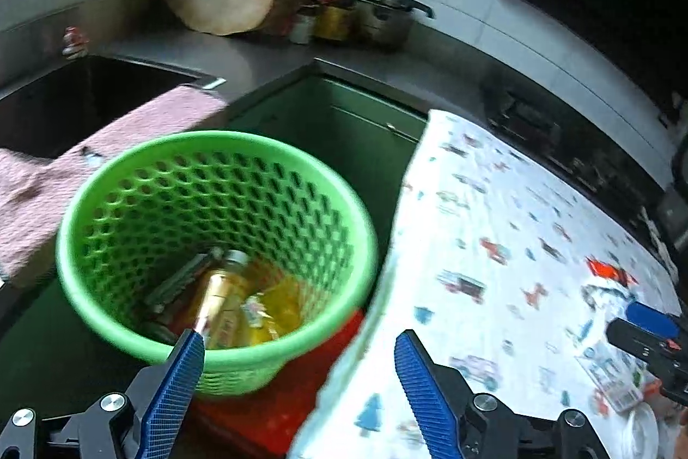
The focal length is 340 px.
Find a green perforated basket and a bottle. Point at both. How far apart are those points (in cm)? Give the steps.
Green perforated basket: pixel (180, 194), depth ≈ 37.7 cm
Bottle: pixel (219, 300), depth ≈ 37.4 cm
Difference in the image plane ≈ 13.2 cm
Depth difference = 37.7 - 37.4 = 0.3 cm
Distance = sqrt(difference in the image plane^2 + depth difference^2) = sqrt(13.2^2 + 0.3^2) = 13.2 cm
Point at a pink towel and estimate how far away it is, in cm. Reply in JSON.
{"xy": [25, 194], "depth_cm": 26.3}
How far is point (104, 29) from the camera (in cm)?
59.8
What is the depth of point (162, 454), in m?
0.07
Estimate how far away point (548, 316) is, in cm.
28.9
